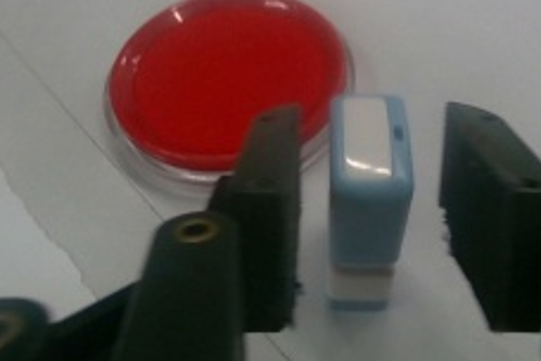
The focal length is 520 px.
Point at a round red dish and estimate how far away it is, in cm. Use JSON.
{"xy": [238, 53], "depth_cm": 17.3}
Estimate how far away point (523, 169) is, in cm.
7.5
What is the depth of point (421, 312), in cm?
13.2
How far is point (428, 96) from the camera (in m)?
0.176
